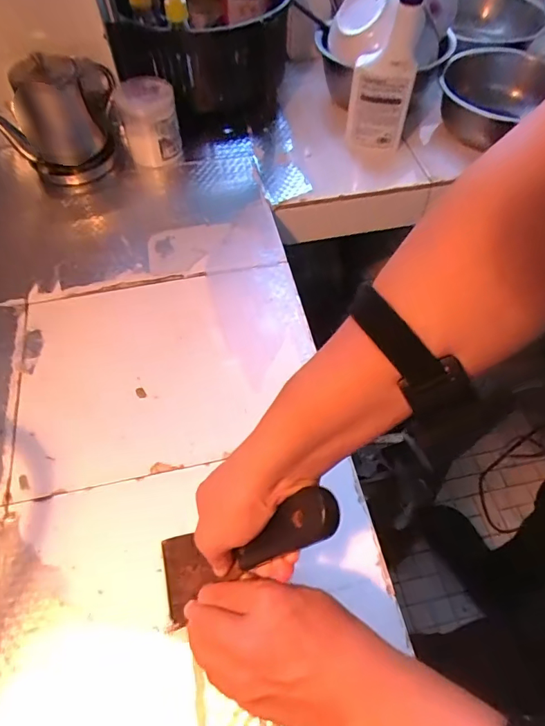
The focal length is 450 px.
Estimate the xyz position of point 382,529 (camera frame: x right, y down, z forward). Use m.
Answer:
(0.268, 0.406, 1.097)

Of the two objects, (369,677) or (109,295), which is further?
(109,295)

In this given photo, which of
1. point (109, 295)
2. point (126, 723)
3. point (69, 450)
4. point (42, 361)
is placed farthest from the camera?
point (109, 295)

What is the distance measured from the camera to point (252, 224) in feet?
2.093

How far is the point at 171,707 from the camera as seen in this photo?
13.53 inches

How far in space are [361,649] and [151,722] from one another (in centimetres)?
18.4

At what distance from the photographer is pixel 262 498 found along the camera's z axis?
0.958 ft

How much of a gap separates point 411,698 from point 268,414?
7.06 inches

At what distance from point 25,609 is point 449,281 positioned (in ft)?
1.364

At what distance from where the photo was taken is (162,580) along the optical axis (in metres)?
0.390

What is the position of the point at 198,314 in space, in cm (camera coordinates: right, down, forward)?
(-9.0, -5.9, 55.0)

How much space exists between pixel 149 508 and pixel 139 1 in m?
0.687

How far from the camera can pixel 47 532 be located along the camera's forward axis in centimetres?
41.2

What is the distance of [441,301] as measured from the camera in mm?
240

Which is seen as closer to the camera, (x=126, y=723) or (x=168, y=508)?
(x=126, y=723)

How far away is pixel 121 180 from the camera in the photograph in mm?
660

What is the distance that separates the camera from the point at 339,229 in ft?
2.363

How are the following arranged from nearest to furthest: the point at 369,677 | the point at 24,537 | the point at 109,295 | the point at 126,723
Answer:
1. the point at 369,677
2. the point at 126,723
3. the point at 24,537
4. the point at 109,295

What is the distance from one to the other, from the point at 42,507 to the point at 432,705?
354mm

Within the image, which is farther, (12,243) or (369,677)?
(12,243)

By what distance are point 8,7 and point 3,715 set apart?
765mm

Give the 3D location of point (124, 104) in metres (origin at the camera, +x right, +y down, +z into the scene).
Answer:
(-0.202, -0.353, 0.617)

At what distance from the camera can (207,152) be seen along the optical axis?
2.344 feet
